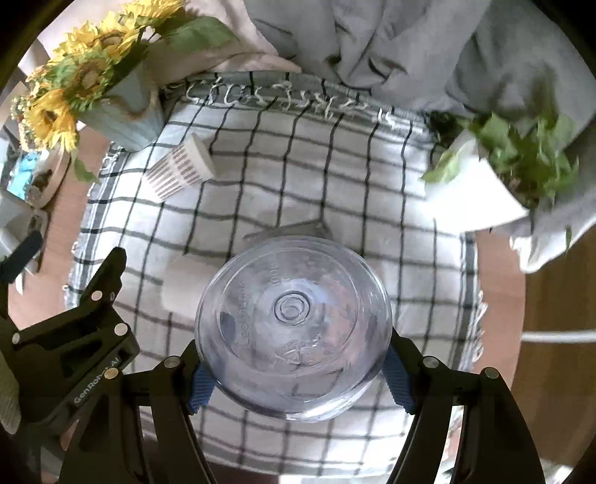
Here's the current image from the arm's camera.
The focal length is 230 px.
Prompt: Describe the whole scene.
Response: A black gripper holds a round, clear container above a round table covered with a white and dark checked cloth. A paper cup lies on its side on the cloth, with yellow flowers in a grey-blue container at the upper left and a leafy plant in a white pot at the right. Grey fabric is draped at the top of the view.

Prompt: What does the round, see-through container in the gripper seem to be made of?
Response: It seems to be made of clear plastic.

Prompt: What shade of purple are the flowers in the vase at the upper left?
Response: They're yellow, not purple.

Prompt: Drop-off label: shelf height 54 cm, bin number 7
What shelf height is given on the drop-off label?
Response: 54 cm

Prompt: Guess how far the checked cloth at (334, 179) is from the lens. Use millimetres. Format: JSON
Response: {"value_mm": 315}

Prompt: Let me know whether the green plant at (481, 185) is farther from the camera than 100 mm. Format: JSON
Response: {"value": true}

